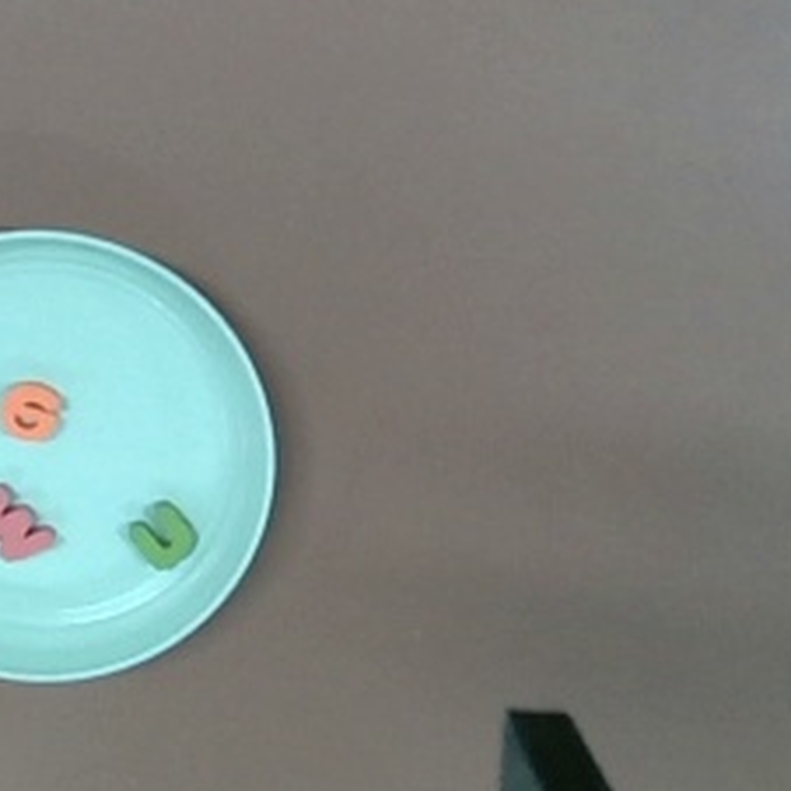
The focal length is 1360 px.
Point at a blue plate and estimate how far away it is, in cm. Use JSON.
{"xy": [75, 313], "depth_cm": 58.2}
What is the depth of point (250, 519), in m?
0.58
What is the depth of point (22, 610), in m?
0.60
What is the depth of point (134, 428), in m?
0.59
